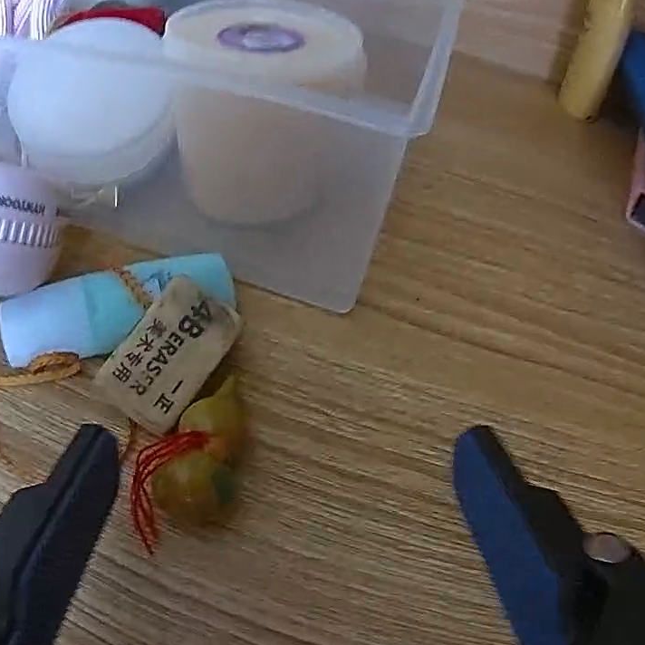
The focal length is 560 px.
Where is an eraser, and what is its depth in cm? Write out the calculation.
Location: (171, 352)
Edges: (124, 414), (214, 299)
Size in the image = sqrt((214 - 124)^2 + (414 - 299)^2) = 146 px
True size ≈ 4.0 cm
Depth = focal length * true size / size in the image = 560 * 4.0 / 146 = 15.3 cm
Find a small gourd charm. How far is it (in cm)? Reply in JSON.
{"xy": [203, 463], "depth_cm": 12.5}
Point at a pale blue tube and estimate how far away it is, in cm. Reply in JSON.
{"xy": [112, 309], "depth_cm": 15.8}
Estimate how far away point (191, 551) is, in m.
0.12
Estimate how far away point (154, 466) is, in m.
0.13
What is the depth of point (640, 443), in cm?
15.3
